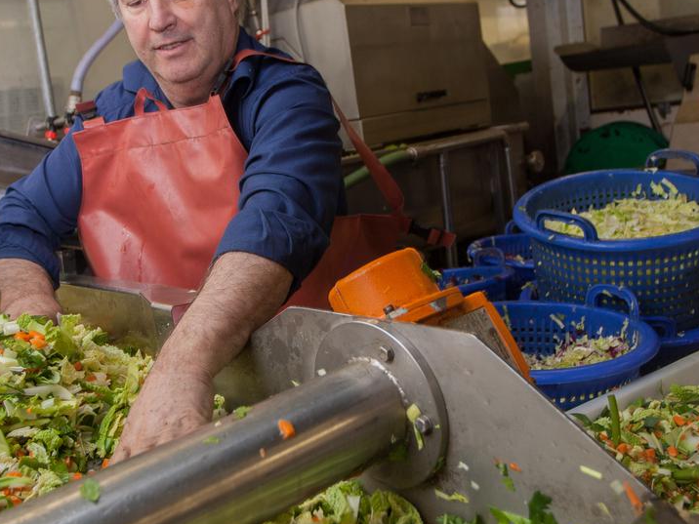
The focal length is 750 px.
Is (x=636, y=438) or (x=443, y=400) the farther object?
(x=636, y=438)

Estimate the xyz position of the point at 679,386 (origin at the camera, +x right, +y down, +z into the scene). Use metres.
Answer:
(0.58, 0.22, 1.34)

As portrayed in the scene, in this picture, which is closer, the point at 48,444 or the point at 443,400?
the point at 443,400

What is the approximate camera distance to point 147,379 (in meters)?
1.10

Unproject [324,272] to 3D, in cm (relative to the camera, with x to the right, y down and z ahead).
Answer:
(-7, 3, 199)

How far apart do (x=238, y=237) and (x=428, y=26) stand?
10.9ft

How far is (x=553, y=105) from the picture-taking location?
22.2ft

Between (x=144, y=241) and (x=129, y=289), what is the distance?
1.35 feet

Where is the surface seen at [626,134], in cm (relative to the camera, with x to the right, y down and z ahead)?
(215, -100, 584)

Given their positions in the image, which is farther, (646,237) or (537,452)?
(646,237)

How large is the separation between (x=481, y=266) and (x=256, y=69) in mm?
1115

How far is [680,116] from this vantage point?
4928 mm

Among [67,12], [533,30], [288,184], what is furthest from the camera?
[533,30]

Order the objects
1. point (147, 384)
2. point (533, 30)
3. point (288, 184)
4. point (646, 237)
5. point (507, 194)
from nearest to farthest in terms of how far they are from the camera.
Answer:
point (147, 384) < point (288, 184) < point (646, 237) < point (507, 194) < point (533, 30)

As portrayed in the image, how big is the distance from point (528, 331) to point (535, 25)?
5325 mm

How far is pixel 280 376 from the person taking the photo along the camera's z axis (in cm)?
117

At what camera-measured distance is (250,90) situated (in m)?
1.85

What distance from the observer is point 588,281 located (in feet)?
6.66

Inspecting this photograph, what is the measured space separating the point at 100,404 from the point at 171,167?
795 millimetres

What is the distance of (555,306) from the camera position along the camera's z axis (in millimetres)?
1959

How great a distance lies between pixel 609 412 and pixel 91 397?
842mm

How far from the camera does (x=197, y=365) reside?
1.11 meters

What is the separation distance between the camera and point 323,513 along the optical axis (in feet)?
3.13
